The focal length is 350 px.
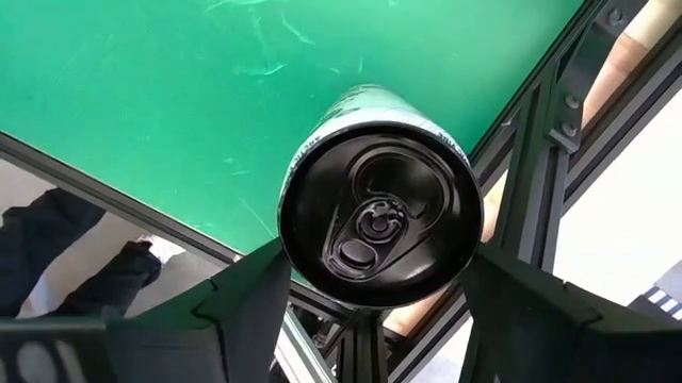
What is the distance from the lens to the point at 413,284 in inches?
3.57

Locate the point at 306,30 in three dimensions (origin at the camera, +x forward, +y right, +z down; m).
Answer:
(0.209, -0.023, -0.099)

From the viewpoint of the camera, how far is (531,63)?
206mm

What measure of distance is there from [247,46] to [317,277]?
0.585ft

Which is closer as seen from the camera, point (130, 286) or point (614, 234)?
point (614, 234)

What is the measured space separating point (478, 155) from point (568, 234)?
8.2cm

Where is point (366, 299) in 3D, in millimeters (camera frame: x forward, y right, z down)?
(91, 6, 28)

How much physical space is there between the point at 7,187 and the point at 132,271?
1.263 feet

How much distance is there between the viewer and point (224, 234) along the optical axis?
268 millimetres

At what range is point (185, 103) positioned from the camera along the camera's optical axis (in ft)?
0.764

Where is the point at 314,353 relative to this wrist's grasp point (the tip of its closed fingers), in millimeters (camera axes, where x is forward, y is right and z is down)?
(106, -29, 83)

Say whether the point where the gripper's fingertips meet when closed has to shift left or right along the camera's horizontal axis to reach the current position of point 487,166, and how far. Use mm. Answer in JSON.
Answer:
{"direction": "right", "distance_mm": 78}

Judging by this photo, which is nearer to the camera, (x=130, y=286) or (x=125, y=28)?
(x=125, y=28)

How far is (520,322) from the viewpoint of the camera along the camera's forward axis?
75 mm

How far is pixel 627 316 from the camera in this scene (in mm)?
61

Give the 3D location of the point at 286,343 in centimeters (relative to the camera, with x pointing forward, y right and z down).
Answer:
(21.7, -3.7, 9.6)

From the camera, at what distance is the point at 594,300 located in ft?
0.218

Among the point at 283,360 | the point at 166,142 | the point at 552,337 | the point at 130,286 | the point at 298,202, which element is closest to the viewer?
the point at 552,337

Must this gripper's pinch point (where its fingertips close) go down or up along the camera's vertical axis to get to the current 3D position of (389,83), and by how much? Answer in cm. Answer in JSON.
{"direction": "up", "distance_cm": 8.7}

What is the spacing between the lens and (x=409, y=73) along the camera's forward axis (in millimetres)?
214

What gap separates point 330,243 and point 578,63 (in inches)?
6.87

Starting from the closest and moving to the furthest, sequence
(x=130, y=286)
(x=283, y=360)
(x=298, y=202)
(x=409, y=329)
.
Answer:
1. (x=298, y=202)
2. (x=283, y=360)
3. (x=409, y=329)
4. (x=130, y=286)

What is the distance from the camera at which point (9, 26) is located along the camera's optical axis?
222 mm

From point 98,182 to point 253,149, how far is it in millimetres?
127

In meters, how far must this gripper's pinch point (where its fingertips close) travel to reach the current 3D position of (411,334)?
0.187

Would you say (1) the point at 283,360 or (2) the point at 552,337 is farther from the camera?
(1) the point at 283,360

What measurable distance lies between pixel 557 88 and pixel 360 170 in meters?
0.147
